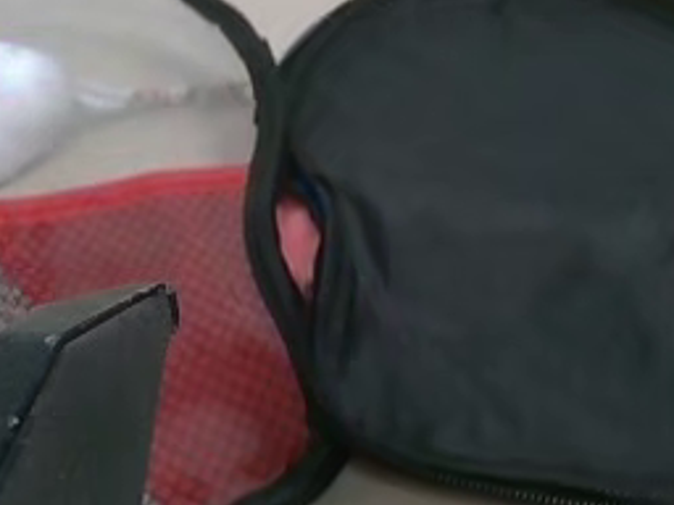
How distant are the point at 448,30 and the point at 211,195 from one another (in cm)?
13.9

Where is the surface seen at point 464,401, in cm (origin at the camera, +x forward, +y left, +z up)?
(23.8, -2.9, -3.4)

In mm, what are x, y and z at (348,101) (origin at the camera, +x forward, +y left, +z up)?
(339, -4, 49)

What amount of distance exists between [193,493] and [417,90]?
17.2 centimetres

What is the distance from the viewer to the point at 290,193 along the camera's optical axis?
28.9 centimetres

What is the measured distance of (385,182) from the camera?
0.301 metres

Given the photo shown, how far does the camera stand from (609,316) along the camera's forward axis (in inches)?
10.07

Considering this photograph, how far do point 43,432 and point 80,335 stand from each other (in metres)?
0.012

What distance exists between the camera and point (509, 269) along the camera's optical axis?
0.272 m

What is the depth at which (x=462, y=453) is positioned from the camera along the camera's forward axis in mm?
226

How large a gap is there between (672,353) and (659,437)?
25mm

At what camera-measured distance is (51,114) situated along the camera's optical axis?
0.321 metres

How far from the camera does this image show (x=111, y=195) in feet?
0.893

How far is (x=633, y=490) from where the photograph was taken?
218mm

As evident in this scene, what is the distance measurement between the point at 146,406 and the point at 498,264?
0.186 m

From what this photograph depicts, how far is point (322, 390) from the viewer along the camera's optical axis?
23.1 centimetres

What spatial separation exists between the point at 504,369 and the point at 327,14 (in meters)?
0.184

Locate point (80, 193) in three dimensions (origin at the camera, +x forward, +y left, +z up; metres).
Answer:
(0.271, 0.065, 0.015)
